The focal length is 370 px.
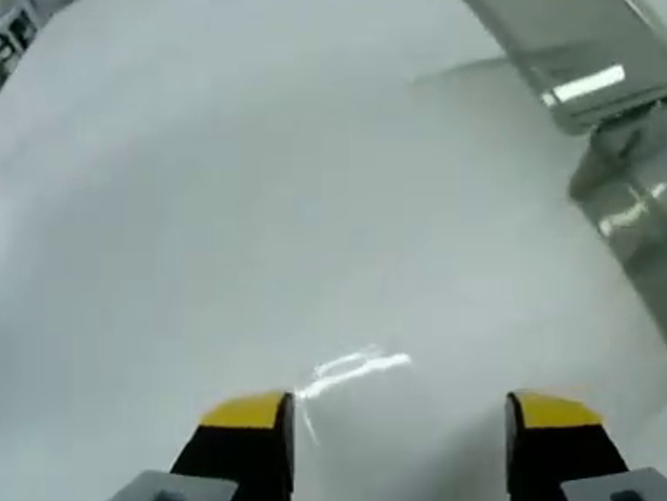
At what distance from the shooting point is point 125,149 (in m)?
0.240

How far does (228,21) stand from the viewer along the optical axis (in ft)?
1.005

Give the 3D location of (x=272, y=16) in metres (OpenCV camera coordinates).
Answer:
(-0.066, -0.218, 0.294)

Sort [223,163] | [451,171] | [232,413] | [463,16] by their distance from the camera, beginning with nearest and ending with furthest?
1. [232,413]
2. [451,171]
3. [223,163]
4. [463,16]

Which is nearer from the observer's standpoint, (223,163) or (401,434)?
(401,434)

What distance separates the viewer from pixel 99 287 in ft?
0.618

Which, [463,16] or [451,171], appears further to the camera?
[463,16]

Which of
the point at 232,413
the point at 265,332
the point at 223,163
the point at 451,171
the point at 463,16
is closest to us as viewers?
the point at 232,413

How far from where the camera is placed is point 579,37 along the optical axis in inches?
5.99

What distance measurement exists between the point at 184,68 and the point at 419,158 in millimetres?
230

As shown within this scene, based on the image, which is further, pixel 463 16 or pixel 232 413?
pixel 463 16

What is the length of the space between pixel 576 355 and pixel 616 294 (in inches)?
1.51

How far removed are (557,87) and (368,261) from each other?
0.126m

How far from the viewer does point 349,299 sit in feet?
0.524

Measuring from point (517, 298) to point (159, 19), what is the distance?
1.586ft

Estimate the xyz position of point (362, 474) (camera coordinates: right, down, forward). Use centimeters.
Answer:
(0.8, 8.9, 12.6)

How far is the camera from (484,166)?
179mm

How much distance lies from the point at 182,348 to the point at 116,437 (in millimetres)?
66

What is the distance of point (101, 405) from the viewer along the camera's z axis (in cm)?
15.6

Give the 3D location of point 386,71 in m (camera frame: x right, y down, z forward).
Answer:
(0.032, -0.121, 0.226)

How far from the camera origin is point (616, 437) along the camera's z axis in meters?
0.107

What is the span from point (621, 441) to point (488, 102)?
203mm

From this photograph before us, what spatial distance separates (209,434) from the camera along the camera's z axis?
0.272 feet
